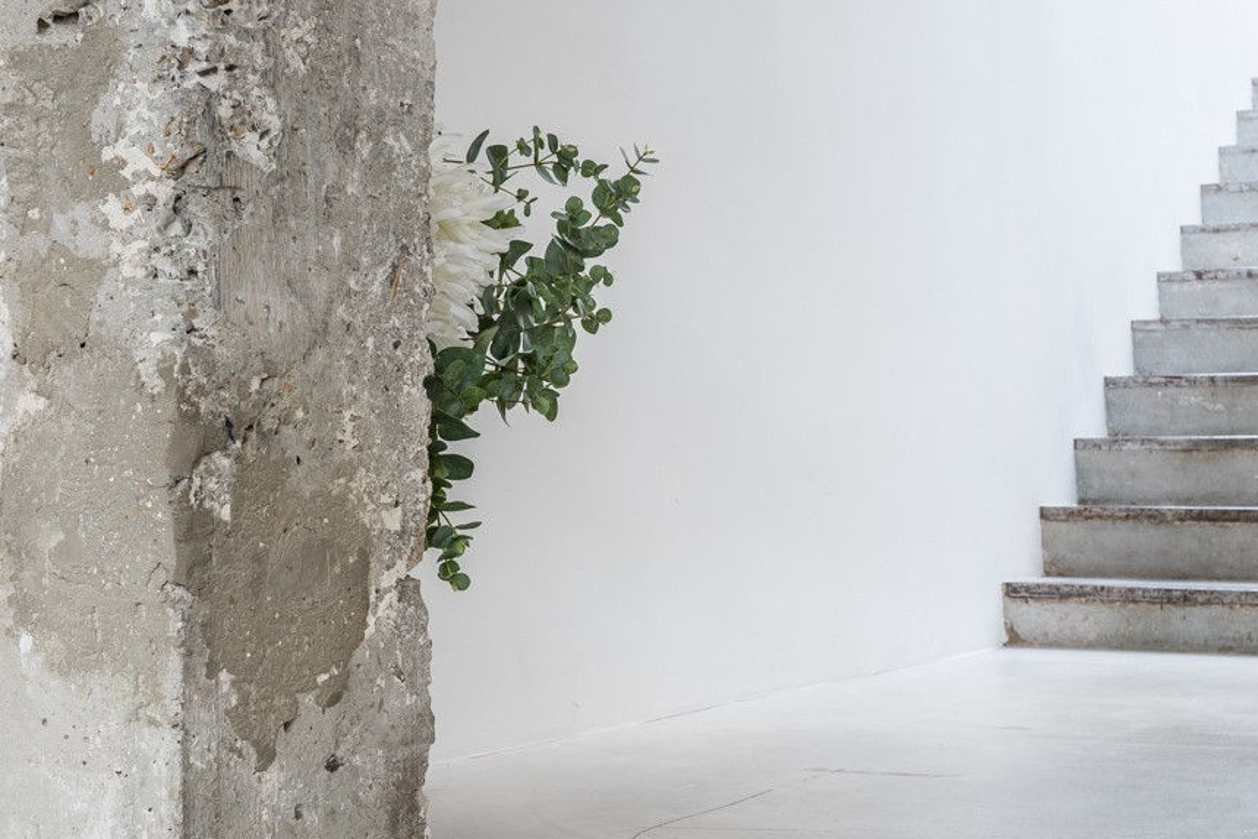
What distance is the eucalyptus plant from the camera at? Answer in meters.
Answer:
2.54
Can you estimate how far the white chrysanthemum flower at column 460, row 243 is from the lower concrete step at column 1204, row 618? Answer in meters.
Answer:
2.71
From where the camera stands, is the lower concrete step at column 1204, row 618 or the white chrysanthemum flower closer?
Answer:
white chrysanthemum flower
